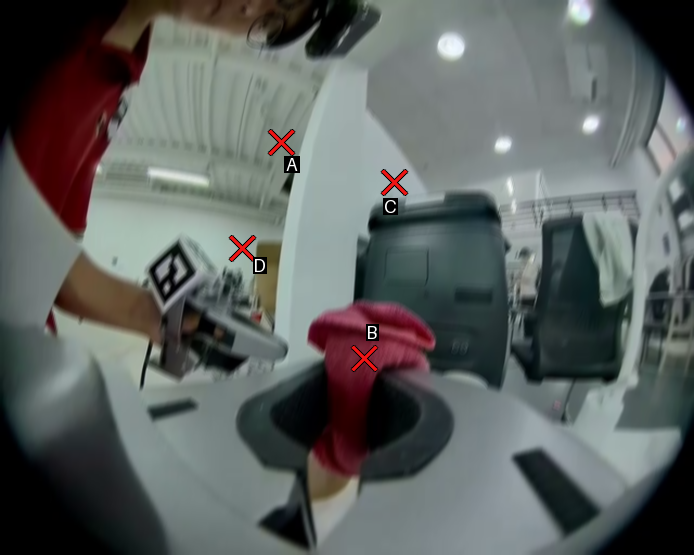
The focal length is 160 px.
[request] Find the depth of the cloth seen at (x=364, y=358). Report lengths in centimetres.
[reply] 8.0 cm
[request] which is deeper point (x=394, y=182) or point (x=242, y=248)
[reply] Point (x=242, y=248)
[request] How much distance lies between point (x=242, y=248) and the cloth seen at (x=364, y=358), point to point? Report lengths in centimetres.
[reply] 426.1 cm
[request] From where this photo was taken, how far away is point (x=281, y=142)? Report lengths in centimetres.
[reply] 180.4 cm
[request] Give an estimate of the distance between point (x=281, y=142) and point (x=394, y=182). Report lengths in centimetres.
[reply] 170.1 cm
